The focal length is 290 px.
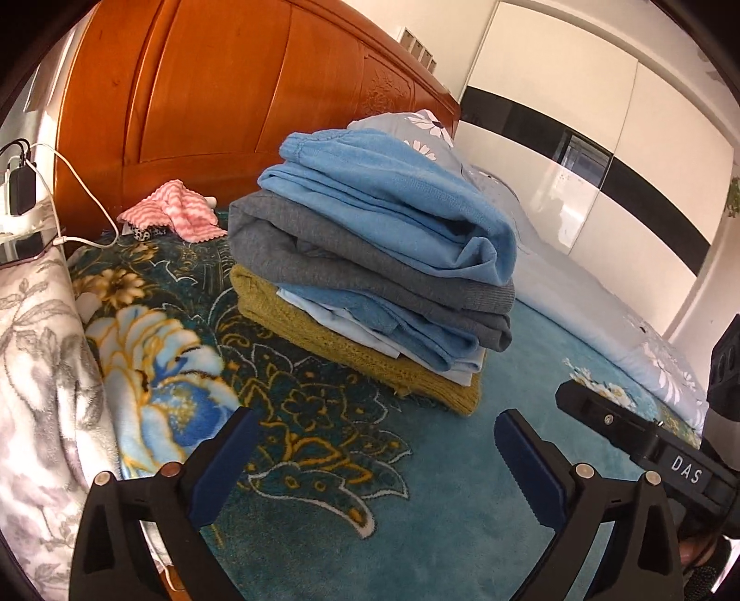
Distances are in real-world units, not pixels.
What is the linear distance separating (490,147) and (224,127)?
5.634ft

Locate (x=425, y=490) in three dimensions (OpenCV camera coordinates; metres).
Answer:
(0.039, 0.129, 0.193)

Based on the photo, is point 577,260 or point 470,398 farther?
point 577,260

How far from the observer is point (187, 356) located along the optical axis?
211 mm

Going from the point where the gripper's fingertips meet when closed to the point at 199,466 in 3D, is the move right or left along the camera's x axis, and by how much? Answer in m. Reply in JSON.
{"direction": "left", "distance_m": 0.051}

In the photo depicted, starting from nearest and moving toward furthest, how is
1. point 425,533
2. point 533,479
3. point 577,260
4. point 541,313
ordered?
point 533,479, point 425,533, point 541,313, point 577,260

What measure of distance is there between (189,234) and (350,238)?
31.6cm

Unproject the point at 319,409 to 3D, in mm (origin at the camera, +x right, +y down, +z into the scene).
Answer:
(-46, 69, 226)

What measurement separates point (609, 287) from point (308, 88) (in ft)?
6.638

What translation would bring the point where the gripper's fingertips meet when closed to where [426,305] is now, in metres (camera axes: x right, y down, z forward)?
(0.039, -0.050, 0.085)

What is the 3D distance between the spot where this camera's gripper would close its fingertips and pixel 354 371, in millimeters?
149

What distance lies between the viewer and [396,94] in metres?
0.730

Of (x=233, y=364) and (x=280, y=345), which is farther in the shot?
(x=280, y=345)

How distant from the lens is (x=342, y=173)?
7.74 inches

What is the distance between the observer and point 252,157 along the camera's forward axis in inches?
19.31

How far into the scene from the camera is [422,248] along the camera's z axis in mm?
188

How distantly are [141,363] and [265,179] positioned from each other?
19.2cm

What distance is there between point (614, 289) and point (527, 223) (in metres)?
0.890

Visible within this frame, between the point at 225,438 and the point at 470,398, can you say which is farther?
the point at 470,398

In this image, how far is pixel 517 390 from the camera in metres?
0.335

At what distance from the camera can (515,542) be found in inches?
6.46

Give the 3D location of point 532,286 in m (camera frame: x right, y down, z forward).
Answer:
(0.368, -0.091, 0.590)

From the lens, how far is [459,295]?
205 millimetres

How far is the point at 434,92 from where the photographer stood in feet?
3.082

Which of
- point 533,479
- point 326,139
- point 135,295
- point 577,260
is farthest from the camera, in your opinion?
point 577,260

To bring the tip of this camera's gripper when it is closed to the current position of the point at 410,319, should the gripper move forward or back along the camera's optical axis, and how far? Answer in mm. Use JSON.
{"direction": "forward", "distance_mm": 94}

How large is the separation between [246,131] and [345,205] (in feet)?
1.445
